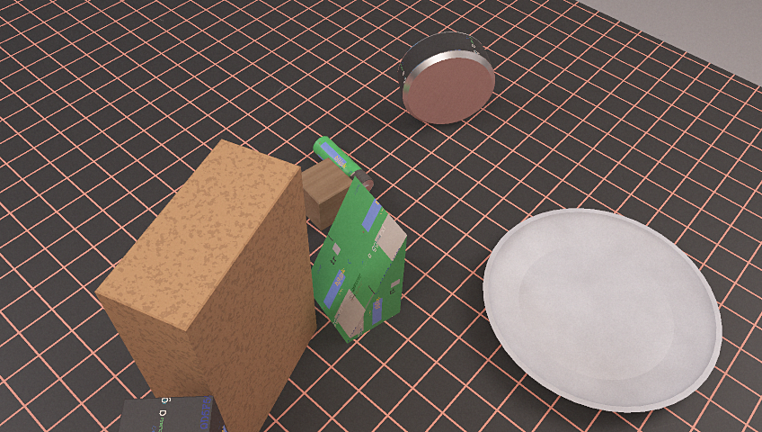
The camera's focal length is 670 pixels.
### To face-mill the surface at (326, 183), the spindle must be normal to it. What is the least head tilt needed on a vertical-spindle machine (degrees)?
0

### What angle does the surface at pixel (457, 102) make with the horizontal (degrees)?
90

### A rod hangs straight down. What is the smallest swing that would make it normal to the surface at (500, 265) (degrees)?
31

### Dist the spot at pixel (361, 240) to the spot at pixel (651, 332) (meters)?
0.228

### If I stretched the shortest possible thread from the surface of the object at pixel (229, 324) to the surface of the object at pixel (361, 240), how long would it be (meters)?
0.012

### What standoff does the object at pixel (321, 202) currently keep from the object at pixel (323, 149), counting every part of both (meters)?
0.009

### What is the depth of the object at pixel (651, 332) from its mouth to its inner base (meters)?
0.013

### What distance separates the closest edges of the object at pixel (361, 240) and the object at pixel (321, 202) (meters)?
0.037

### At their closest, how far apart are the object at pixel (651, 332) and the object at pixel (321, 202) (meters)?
0.120

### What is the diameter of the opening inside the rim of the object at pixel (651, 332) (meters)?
0.167

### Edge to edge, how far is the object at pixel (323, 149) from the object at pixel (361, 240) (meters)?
0.060

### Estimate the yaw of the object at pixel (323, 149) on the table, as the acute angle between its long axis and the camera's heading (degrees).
41

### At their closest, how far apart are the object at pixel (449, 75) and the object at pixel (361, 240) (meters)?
0.151

